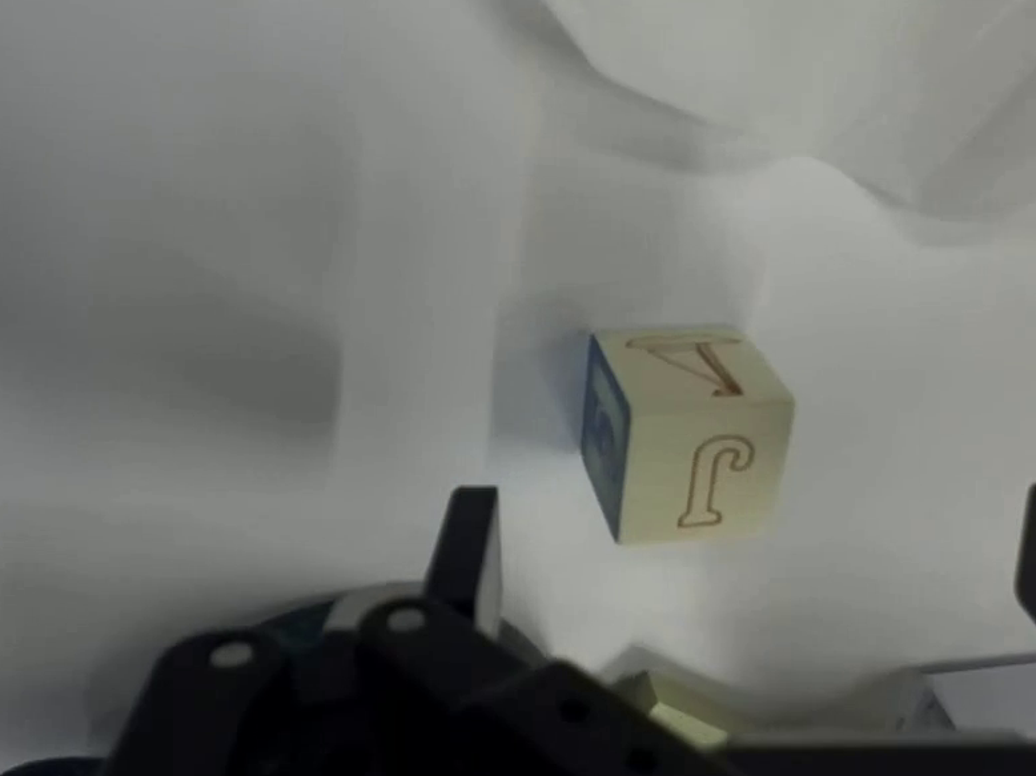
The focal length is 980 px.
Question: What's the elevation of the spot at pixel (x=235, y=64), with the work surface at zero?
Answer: 0 mm.

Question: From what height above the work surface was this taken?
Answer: 161 mm.

